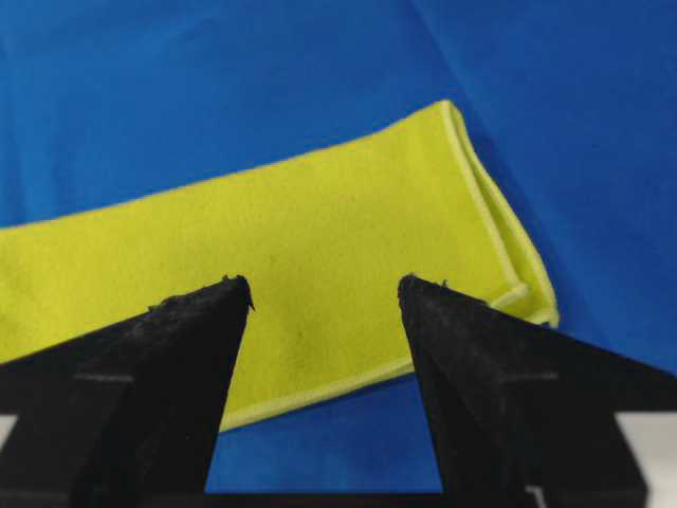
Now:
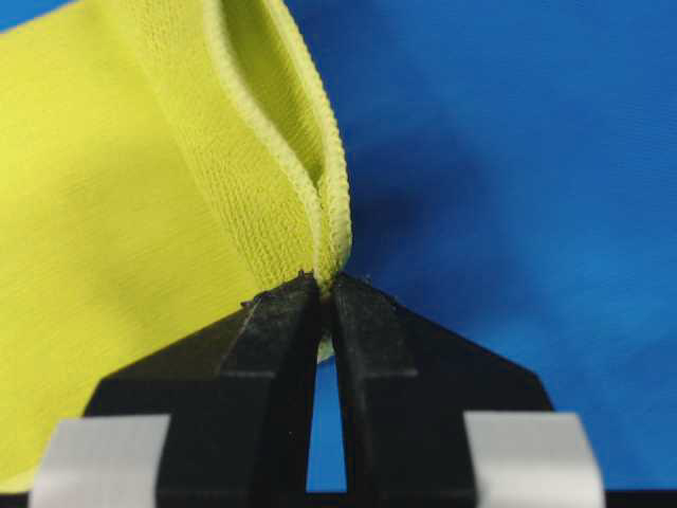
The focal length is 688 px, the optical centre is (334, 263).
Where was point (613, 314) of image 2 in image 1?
[643, 349]
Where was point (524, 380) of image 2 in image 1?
on the gripper
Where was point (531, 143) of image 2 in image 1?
[587, 246]
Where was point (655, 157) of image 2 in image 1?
[669, 260]
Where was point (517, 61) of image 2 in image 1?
[578, 202]
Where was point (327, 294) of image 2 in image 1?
on the gripper
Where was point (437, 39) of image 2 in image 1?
[528, 187]
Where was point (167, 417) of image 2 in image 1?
on the gripper
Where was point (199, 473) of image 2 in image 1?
on the gripper
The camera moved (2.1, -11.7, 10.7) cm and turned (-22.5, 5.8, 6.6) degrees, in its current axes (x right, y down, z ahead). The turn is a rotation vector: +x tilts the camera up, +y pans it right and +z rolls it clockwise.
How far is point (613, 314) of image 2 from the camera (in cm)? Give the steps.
Same point in image 1: (643, 349)
Lens distortion: small
With the camera's turn undone = (643, 349) rotated by (22.5, -5.8, -6.6) degrees = (564, 43)
Shift in y = 43 - 314 = -271 px
Pixels from centre = 43 - 263 = -220 px
Depth = (focal length · move down - pixels from centre · move ahead) / shift = (688 · (-11.7) - (-220) · 10.7) / (-271) = (-8049.6 - (-2354)) / (-271) = -5695.6 / (-271) = 21.0 cm
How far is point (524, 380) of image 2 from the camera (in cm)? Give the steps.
Same point in image 1: it moves with the camera, so can't triangulate
Depth by eye ≈ 8.7 cm
